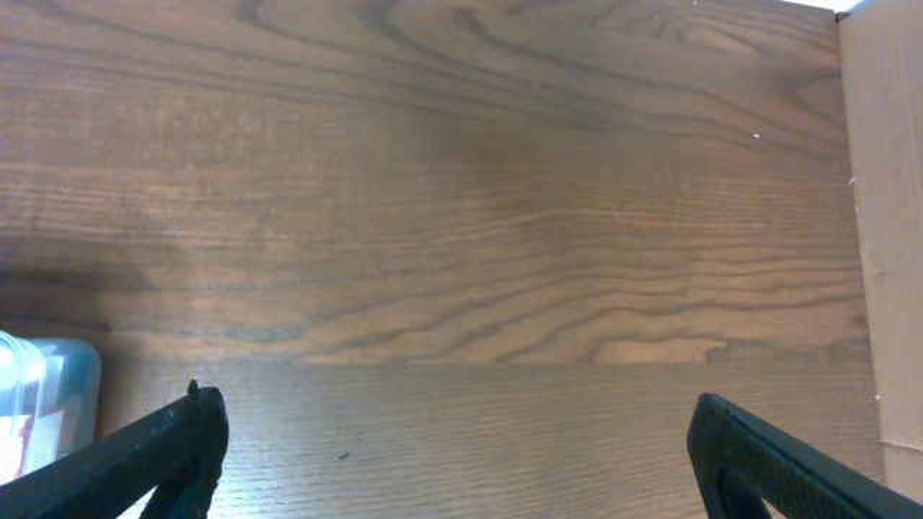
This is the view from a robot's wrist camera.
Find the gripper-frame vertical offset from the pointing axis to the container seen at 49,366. 0.082 metres down
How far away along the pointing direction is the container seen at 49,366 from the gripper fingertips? 0.124 metres
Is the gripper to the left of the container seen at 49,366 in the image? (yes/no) no
